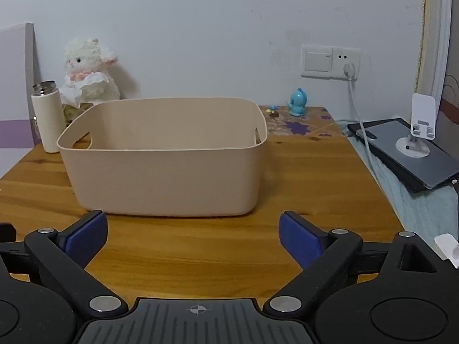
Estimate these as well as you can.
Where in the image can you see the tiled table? tiled table not visible
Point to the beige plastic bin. (164, 167)
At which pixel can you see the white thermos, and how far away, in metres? (48, 118), 0.594m
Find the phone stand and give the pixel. (411, 151)
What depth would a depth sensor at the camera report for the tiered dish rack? no tiered dish rack in this image
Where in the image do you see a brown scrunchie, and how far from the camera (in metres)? not found
